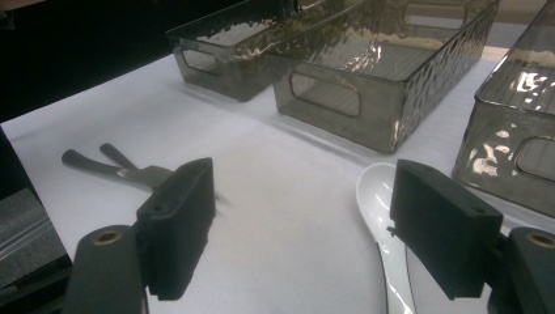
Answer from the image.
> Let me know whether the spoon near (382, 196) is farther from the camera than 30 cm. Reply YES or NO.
NO
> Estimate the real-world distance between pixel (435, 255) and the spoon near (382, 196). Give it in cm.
15.1
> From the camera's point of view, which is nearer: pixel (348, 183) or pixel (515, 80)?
pixel (348, 183)
